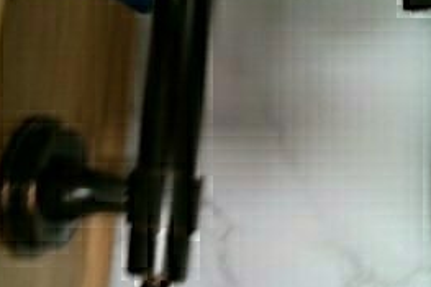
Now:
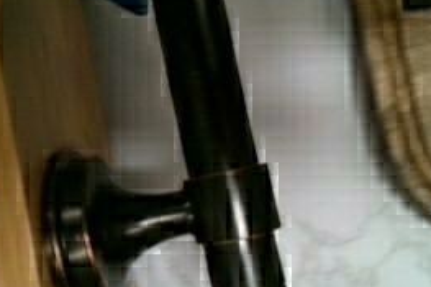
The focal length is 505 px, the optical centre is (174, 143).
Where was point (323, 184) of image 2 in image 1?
[383, 228]
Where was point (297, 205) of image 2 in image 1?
[352, 240]
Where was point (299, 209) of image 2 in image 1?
[353, 244]
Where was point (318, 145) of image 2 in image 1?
[388, 192]
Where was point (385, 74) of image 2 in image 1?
out of view
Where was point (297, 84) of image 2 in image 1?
[384, 132]
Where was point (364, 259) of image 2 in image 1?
out of view
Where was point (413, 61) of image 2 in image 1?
out of view
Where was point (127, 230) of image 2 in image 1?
moved
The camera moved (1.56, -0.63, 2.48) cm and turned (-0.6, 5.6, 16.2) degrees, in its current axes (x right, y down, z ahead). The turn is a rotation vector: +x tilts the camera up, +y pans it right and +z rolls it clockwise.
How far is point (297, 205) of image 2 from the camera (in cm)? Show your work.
Match in image 1: (352, 240)
Lens distortion: small
Without the rotation = (352, 240) rotated by (0.6, -5.6, -16.2) degrees = (317, 187)
Shift in x = 317 − 297 = 20 px
Pixels from centre = 317 − 174 = 143 px
Depth = (focal length × move right − pixels from centre × move ahead) ÷ shift = (505 × 1.56 − 143 × 2.48) ÷ 20 = (787.8 − 354.64) ÷ 20 = 433.16 ÷ 20 = 21.7 cm
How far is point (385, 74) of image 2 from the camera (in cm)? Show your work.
Match in image 1: out of view, so can't triangulate
Depth by eye ≈ 20.8 cm
